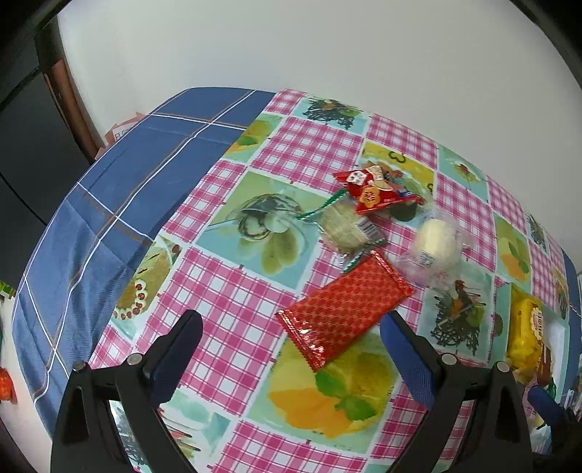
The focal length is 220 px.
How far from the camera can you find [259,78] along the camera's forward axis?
0.358 metres

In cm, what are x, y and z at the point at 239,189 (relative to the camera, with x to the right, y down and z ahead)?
(-6.0, -7.3, 25.5)

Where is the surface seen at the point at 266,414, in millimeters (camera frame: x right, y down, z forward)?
(-20, 138, 150)

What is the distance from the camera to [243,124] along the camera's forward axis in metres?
0.320

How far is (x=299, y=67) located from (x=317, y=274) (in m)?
0.371

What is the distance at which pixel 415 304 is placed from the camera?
198 millimetres

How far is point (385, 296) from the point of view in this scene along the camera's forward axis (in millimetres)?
189

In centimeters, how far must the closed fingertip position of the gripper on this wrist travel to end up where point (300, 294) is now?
7.0

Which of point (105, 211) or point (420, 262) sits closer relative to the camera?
point (420, 262)

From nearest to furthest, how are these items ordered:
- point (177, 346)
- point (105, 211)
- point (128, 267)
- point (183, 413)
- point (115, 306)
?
point (177, 346)
point (183, 413)
point (115, 306)
point (128, 267)
point (105, 211)

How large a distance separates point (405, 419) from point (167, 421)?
0.221 m

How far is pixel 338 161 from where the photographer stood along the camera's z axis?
0.273 m

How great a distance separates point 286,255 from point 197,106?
1.263 ft

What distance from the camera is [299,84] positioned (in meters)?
0.336

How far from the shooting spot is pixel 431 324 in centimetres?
18.8

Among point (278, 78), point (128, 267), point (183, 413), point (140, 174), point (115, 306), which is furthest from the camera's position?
point (278, 78)

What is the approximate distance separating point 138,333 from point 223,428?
0.120m

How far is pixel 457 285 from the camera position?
207 millimetres

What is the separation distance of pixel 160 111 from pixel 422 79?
0.518 metres

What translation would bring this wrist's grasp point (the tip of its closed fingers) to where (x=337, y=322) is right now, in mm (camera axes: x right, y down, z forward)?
(40, 26, 48)

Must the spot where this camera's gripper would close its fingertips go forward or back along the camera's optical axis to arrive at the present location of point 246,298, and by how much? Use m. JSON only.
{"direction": "forward", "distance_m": 0.067}

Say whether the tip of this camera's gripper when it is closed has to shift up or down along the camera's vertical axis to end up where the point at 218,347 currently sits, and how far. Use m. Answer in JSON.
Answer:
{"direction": "down", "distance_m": 0.050}

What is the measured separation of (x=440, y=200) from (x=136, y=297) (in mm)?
392

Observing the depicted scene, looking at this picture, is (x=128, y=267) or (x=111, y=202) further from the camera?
(x=111, y=202)

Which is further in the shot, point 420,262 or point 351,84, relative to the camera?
point 351,84

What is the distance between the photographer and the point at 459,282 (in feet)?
0.684

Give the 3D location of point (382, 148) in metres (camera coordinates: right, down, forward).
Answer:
(0.134, -0.149, 0.282)
